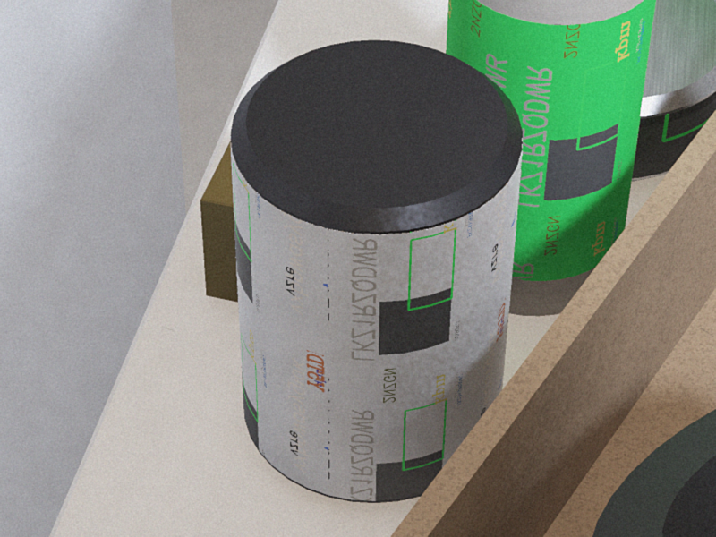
Input: How far into the scene is the can @ (372,262), counting from the camera, in cm?
Output: 49.1 centimetres.
Input: How far is the can @ (372,262) away from the point at (61,293), in cm?
Output: 74.2 centimetres.
Input: What distance separates the point at (572,31) from the camera, in cm?
Output: 53.8 centimetres.
Input: Looking at this photo, what's the depth of the point at (685,178), in cm?
Output: 54.5 centimetres.
